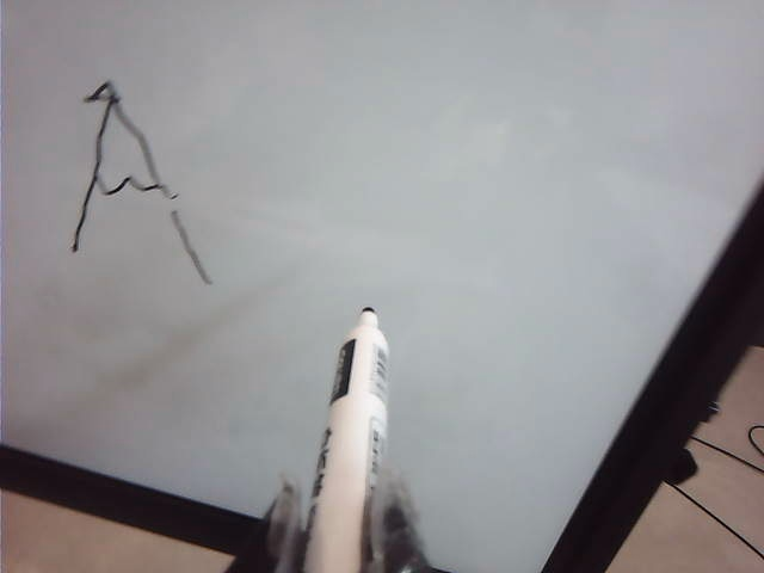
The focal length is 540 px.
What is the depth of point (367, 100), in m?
0.29
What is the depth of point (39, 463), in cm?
45.8
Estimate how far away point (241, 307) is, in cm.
36.5
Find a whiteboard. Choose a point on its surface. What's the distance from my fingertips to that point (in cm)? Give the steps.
Where the fingertips would meet: pixel (338, 496), depth: about 9.6 cm
Whiteboard: pixel (478, 179), depth: about 30.3 cm
Ahead = object depth - fingertip depth = 30.3 - 9.6 = 20.7 cm
Right of the fingertips: about 5.9 cm
Down from the fingertips: about -9.6 cm
Straight-line distance = sqrt(ahead^2 + right^2 + down^2) = sqrt(20.7^2 + 5.9^2 + (-9.6)^2) = 23.6 cm
